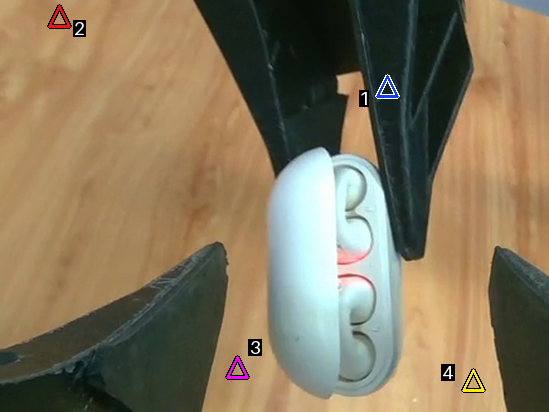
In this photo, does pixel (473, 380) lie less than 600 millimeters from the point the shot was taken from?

Yes.

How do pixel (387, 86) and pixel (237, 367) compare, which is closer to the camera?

pixel (387, 86)

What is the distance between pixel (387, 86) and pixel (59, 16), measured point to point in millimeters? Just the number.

479

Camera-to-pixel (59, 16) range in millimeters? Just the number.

539

